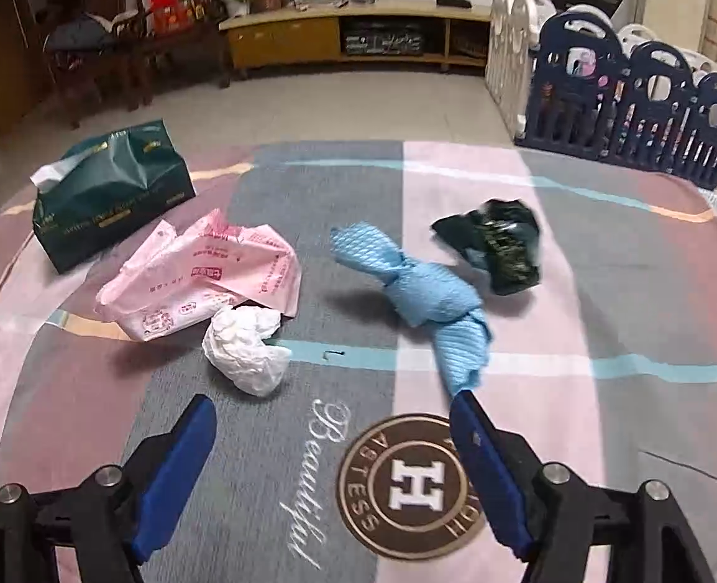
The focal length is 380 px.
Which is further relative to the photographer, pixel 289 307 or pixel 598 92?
pixel 598 92

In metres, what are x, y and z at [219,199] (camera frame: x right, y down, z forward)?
(-0.128, -0.086, 0.331)

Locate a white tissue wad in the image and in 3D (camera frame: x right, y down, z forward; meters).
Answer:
[246, 352], at (-0.060, 0.033, 0.197)

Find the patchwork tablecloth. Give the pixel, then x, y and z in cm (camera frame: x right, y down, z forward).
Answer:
(557,243), at (16.6, -4.0, 28.7)

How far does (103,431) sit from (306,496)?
136 mm

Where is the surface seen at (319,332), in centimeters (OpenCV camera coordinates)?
(-2.4, 2.6, 24.0)

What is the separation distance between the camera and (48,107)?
8.292ft

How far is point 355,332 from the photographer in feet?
0.784

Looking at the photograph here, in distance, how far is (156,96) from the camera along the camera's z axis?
1.998 m

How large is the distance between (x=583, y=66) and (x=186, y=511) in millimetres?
1543

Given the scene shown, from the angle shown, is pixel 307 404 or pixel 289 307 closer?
pixel 307 404

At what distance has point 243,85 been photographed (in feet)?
6.229

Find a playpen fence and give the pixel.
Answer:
[644, 100]

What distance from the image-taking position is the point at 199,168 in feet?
1.228

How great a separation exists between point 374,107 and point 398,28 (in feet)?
2.070

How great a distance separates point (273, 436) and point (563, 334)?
0.638ft

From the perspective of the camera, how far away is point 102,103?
6.923 feet

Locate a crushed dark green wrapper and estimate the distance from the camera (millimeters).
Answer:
(501, 250), 229 millimeters

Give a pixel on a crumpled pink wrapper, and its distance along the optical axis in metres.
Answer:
(209, 281), 0.234 metres

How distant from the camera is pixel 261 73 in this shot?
199.2cm

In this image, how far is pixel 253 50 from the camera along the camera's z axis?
5.780ft

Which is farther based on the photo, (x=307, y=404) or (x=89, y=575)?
(x=307, y=404)

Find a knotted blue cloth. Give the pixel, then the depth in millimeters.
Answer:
(427, 299), 221 millimeters
